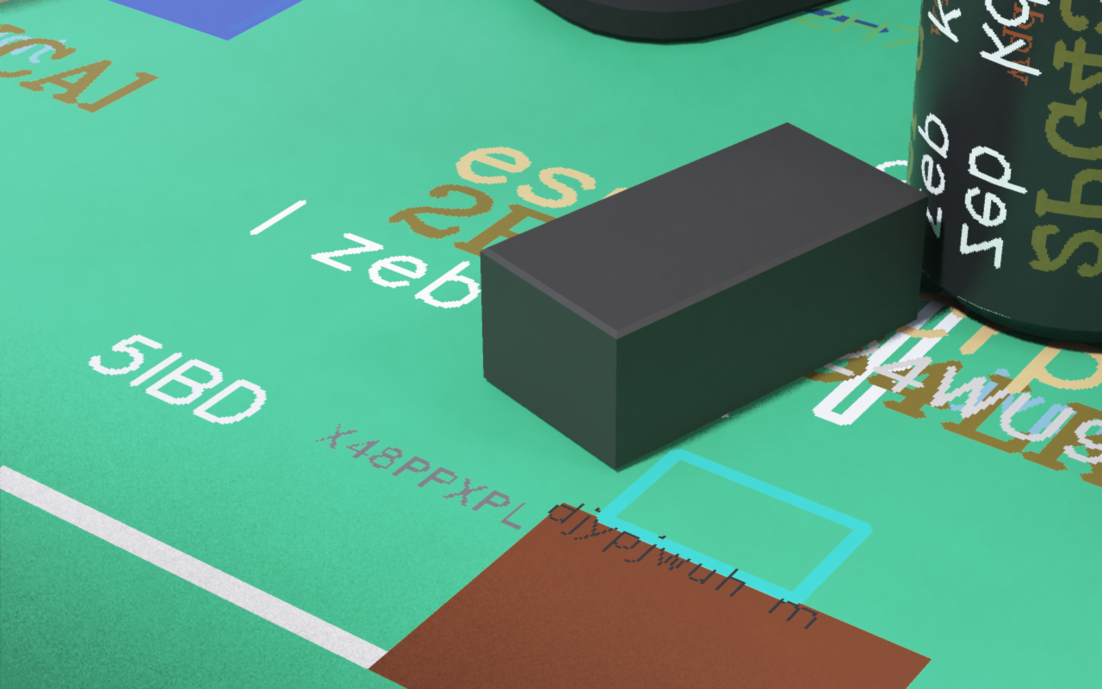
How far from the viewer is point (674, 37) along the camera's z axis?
0.491m

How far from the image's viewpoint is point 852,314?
15.35 inches

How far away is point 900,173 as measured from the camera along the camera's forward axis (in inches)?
17.58

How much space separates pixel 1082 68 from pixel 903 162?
87 millimetres

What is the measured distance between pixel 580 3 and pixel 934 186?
12.3 centimetres

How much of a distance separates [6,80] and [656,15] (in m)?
0.133

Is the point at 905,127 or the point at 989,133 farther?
the point at 905,127

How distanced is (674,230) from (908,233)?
0.133 feet

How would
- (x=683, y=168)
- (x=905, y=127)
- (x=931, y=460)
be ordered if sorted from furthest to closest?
(x=905, y=127)
(x=683, y=168)
(x=931, y=460)

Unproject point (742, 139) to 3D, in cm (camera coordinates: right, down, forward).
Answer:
(3.7, -4.0, 45.8)

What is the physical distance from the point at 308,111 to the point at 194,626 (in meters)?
0.157

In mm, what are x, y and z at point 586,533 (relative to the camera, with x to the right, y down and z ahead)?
(5, 28, 355)

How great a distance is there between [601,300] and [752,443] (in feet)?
0.115

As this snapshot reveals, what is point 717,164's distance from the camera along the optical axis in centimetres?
39.7

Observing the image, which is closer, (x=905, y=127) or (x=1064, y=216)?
(x=1064, y=216)

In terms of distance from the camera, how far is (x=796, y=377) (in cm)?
38.7

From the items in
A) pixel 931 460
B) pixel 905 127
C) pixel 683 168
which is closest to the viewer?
pixel 931 460

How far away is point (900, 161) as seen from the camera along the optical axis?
450 mm

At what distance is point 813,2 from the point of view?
1.653 ft

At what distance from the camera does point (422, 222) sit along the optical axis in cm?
43.2

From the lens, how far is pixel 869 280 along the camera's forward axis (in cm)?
38.9

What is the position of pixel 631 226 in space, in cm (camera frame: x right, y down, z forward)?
(1.3, -1.9, 38.0)

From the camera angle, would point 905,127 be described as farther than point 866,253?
Yes
